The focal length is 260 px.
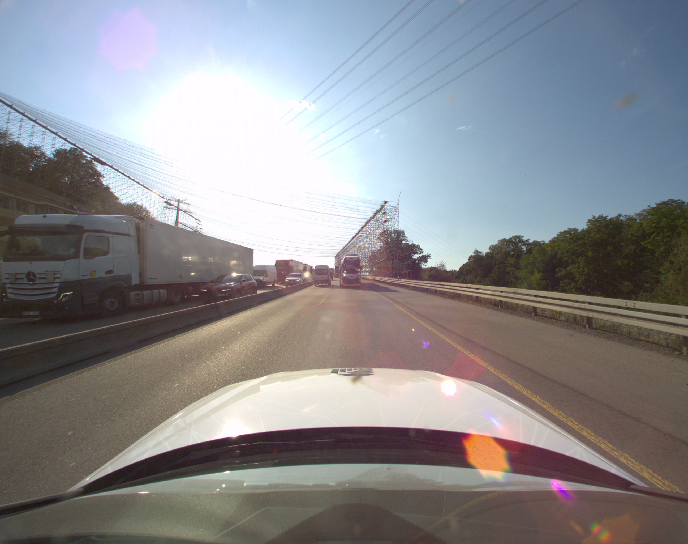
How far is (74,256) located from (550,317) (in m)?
15.7

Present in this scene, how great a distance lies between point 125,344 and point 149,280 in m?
7.08

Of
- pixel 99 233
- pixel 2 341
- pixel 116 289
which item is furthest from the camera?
pixel 116 289

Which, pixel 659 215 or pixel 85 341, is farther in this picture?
pixel 659 215

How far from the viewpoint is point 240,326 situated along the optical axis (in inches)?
299

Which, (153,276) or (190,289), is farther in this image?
(190,289)

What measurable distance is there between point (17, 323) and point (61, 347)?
7.23 metres

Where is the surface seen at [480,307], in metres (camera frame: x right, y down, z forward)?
(5.62, 1.55, 10.97)

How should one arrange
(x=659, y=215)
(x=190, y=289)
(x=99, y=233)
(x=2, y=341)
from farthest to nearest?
1. (x=659, y=215)
2. (x=190, y=289)
3. (x=99, y=233)
4. (x=2, y=341)

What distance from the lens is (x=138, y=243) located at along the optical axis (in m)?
11.0

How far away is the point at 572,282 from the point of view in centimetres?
5419

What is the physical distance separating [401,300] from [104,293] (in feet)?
42.1

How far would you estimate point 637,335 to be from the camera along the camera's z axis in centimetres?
627

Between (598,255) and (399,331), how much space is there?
64795mm

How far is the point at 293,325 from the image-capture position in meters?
7.57

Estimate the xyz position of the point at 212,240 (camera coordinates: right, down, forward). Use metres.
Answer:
(-8.89, -1.95, 16.75)

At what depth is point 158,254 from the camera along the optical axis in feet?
39.1

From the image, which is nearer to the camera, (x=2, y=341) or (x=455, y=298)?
(x=2, y=341)

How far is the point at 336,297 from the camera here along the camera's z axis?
16286 millimetres

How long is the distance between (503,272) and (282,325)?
244 feet

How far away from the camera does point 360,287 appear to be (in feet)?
94.7

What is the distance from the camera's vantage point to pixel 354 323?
7.78m

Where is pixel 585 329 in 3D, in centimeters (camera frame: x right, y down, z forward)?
(608, 150, 660)
